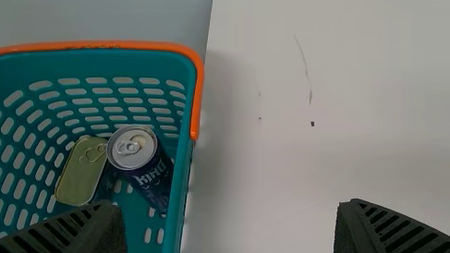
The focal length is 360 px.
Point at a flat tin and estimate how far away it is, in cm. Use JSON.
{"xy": [80, 172], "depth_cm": 49.0}
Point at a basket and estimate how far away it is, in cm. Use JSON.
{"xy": [179, 177], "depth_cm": 31.1}
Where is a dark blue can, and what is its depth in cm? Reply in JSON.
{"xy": [149, 169], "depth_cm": 37.9}
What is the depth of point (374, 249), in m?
0.093
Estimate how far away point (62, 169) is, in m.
0.507
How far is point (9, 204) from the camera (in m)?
0.426
